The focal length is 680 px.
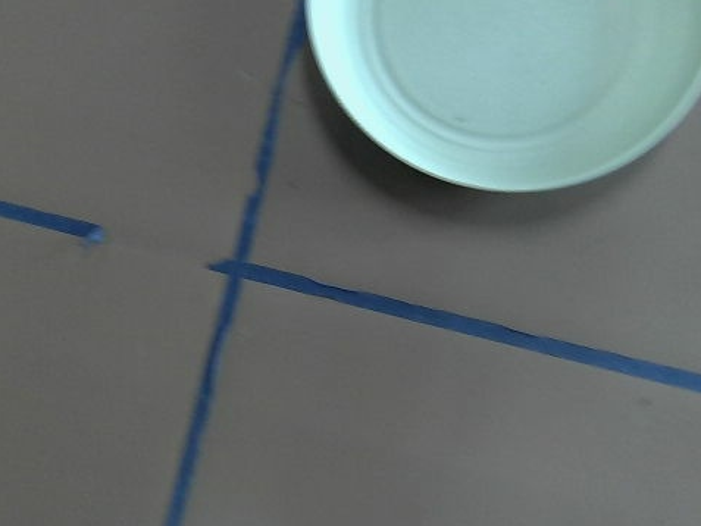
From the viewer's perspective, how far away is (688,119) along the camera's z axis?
405 millimetres

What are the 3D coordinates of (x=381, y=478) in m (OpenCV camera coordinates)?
(0.018, 0.127, 0.395)

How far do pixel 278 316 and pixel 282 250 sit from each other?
0.041 metres

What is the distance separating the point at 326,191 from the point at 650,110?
0.188 m

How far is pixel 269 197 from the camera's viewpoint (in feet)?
1.385

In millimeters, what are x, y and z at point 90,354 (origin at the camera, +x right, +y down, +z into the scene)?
(-163, 58, 420)

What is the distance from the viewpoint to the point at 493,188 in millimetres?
381

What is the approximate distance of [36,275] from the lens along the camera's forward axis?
43.0cm

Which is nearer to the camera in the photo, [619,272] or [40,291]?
[619,272]

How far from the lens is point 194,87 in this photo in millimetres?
435

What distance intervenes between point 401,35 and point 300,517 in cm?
29.5

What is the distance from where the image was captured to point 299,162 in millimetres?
423

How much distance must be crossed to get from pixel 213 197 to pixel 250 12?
0.398 feet

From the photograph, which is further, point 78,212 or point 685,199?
point 78,212

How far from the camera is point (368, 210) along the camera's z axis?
0.416 metres

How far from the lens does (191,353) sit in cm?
41.4

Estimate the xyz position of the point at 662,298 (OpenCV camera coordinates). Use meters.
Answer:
(0.178, 0.021, 0.393)

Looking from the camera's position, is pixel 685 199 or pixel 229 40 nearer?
pixel 685 199

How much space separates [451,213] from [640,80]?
12.8 centimetres

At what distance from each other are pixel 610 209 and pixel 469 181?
0.290 feet

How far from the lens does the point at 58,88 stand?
0.444 m
